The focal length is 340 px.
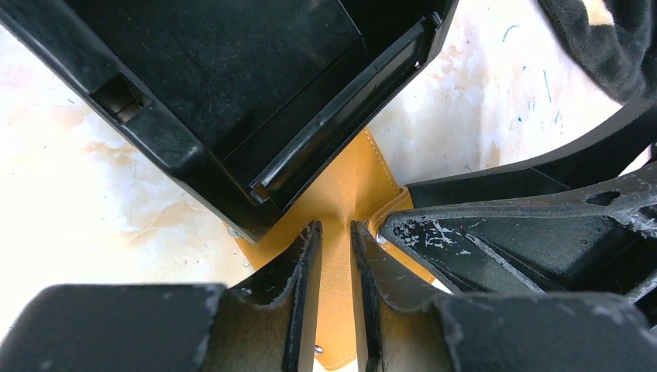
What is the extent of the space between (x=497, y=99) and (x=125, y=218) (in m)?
0.221

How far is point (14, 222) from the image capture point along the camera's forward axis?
0.376ft

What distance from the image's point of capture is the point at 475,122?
0.212 meters

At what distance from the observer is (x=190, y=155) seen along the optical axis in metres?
0.068

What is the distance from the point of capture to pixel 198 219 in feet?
0.466

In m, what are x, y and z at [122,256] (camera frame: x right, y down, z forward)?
(-0.083, 0.028, 0.130)

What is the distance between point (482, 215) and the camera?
0.426 feet

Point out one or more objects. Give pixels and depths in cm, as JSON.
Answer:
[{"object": "holder", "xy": [349, 186], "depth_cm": 15.7}]

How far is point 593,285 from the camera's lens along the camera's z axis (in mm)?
120

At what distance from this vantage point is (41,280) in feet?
0.391

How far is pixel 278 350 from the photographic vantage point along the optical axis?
7.3 cm

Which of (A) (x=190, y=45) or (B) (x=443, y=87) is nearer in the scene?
(A) (x=190, y=45)

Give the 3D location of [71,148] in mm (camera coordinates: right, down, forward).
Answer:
(-95, -14, 120)

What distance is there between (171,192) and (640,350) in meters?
0.142

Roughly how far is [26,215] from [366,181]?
132 millimetres

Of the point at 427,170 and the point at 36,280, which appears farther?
the point at 427,170

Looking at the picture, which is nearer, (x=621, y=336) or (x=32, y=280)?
(x=621, y=336)
